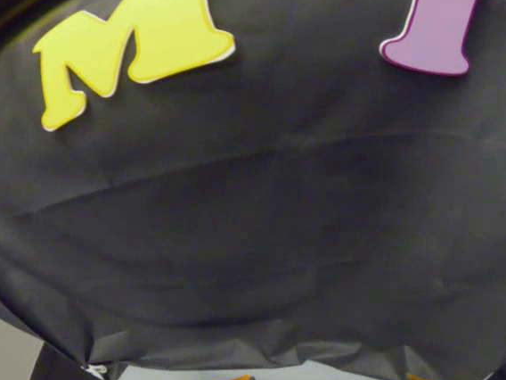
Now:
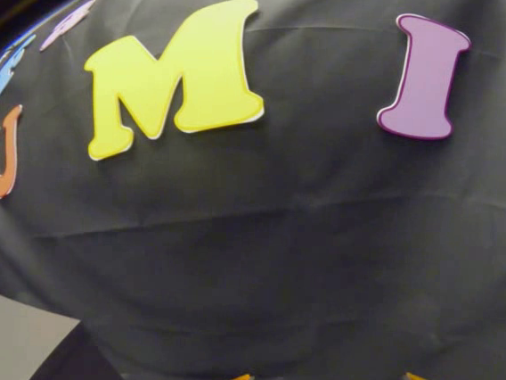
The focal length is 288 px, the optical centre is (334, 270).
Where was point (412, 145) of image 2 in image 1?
[423, 81]
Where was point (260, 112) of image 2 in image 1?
[230, 49]
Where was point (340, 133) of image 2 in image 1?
[333, 63]
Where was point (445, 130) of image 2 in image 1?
[462, 67]
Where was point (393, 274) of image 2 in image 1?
[397, 218]
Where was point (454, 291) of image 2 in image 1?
[464, 239]
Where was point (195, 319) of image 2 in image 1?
[186, 274]
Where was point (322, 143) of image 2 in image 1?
[311, 74]
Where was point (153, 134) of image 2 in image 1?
[107, 91]
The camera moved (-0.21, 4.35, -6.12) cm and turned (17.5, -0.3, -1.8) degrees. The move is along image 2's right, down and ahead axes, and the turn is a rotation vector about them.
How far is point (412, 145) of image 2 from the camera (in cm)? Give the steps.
Same point in image 1: (423, 81)
Lens distortion: too large to triangulate
Estimated depth: about 42.2 cm
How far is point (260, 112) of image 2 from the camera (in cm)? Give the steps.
Same point in image 1: (230, 49)
Lens distortion: too large to triangulate
Estimated depth: about 38.1 cm
